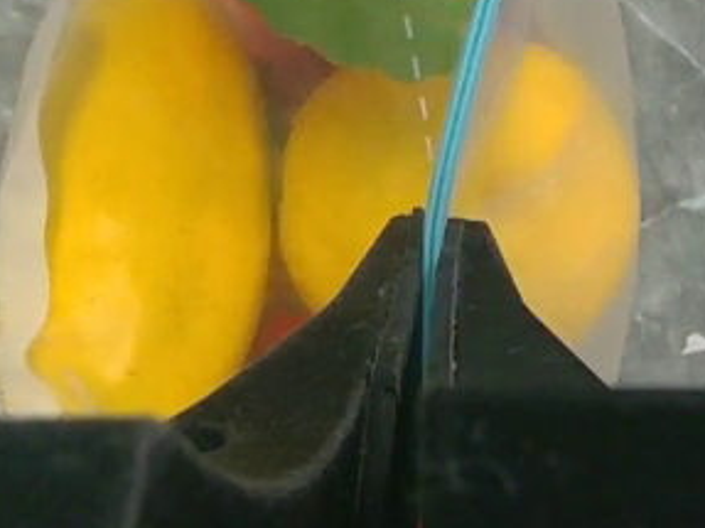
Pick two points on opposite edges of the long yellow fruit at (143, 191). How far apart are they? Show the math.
Actual size: about 4.1 cm
Endpoints: (49, 188), (268, 197)
Size in the image = sqrt((268 - 49)^2 + (197 - 188)^2) = 219 px
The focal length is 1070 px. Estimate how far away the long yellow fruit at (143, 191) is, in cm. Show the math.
Distance from the camera = focal length * actual size / size in the image = 1070 * 4.1 / 219 = 20.0 cm
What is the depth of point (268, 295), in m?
0.209
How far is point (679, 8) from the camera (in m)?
0.463
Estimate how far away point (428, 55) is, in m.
0.149
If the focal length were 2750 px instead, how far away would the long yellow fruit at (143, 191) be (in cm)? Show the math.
Distance from the camera = focal length * actual size / size in the image = 2750 * 4.1 / 219 = 51.5 cm
